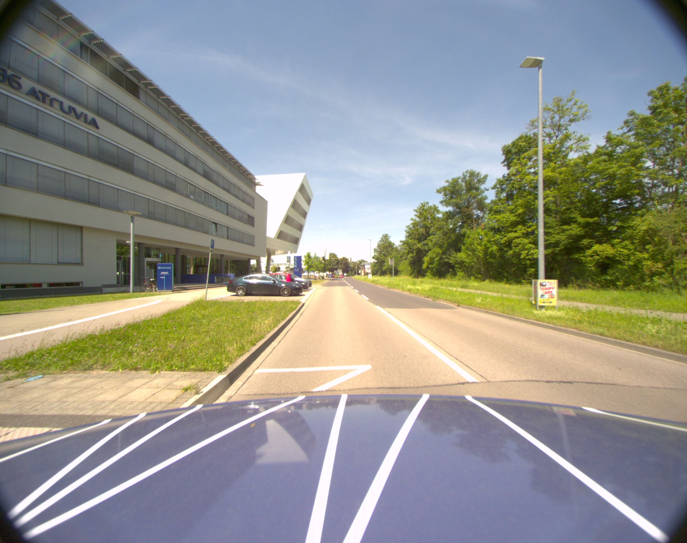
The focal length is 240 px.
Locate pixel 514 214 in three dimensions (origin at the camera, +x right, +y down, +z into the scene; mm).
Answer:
(17000, -6002, 24147)

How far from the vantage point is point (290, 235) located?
205ft

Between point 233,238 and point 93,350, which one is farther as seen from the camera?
point 233,238

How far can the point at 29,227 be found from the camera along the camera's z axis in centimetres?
1439

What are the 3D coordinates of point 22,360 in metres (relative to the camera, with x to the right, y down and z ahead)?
(-5.67, 1.51, 4.24)

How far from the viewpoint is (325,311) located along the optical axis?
33.8 ft

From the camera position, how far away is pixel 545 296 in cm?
811

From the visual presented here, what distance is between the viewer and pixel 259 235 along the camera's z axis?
4380 cm

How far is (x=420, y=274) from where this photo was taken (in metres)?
55.9

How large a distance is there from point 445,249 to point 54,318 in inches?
1658

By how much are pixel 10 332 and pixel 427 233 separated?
5409 cm

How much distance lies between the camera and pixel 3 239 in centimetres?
1349

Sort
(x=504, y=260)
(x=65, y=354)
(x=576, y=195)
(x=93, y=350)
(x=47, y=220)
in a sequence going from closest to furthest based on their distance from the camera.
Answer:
(x=65, y=354)
(x=93, y=350)
(x=47, y=220)
(x=576, y=195)
(x=504, y=260)

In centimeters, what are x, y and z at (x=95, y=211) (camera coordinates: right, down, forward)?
(-1761, -440, 1703)

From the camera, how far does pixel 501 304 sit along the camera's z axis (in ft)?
33.3

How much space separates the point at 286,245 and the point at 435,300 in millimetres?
54135

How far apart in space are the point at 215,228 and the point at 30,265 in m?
17.5

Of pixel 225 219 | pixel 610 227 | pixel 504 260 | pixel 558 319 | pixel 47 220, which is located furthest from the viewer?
pixel 225 219

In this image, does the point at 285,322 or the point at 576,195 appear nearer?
the point at 285,322

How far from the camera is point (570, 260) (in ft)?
65.0

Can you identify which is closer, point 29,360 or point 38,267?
point 29,360

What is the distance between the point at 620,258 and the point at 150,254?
4027 cm

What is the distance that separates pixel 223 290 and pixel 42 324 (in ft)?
44.3
